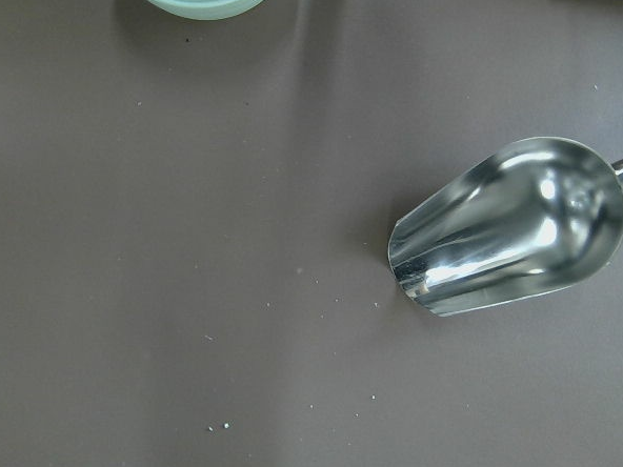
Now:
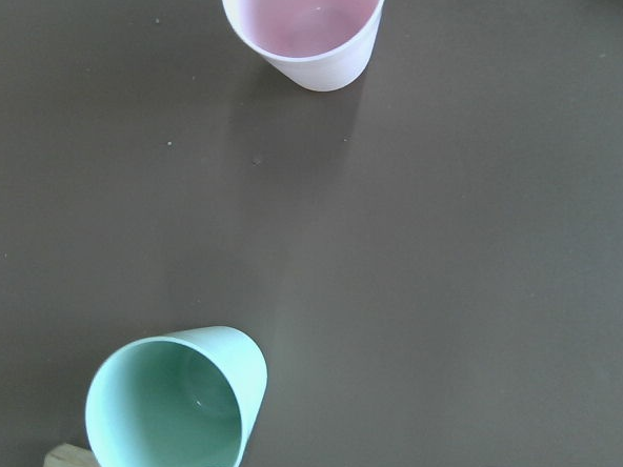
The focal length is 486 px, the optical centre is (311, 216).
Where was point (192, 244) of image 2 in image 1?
out of view
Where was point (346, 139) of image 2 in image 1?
out of view
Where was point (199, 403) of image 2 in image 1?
out of view
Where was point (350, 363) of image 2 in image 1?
out of view
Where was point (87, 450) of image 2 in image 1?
out of view
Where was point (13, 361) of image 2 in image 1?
out of view
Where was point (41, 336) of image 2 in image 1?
out of view
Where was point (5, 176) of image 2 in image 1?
out of view
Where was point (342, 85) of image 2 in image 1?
out of view
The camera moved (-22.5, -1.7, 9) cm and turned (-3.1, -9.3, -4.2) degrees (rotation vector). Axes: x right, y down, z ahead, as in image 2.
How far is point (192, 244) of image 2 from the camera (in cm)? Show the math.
In image 1: out of view, so can't triangulate
Depth ≈ 30.7 cm
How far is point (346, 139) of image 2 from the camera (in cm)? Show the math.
In image 1: out of view, so can't triangulate
Depth ≈ 29.5 cm
